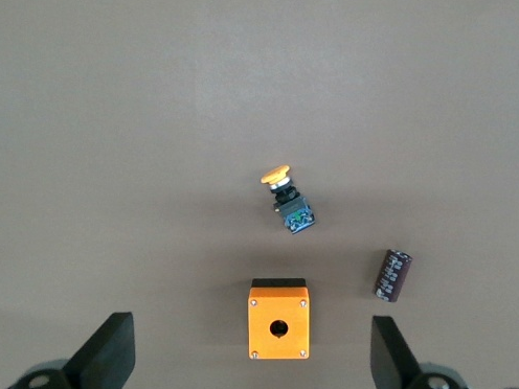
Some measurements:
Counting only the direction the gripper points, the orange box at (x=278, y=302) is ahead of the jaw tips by 30.3 cm.
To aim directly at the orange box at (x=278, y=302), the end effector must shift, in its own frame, down.
